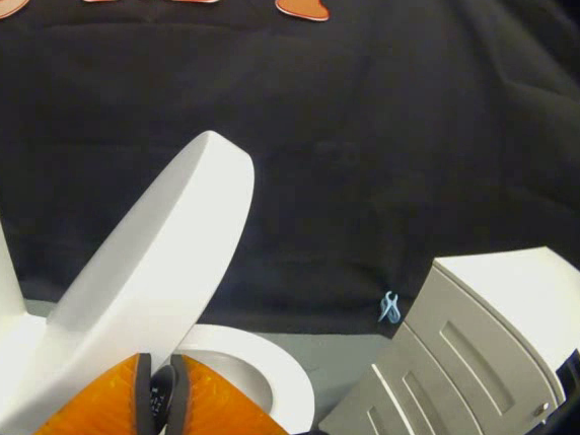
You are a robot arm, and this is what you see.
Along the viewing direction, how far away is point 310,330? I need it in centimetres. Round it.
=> 124
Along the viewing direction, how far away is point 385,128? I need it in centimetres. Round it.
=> 112
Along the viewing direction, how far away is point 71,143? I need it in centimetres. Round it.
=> 83
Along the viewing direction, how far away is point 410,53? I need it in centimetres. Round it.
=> 103
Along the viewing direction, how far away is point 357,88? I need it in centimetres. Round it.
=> 103
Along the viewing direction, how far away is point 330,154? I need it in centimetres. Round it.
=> 110
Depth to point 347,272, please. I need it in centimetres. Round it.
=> 132
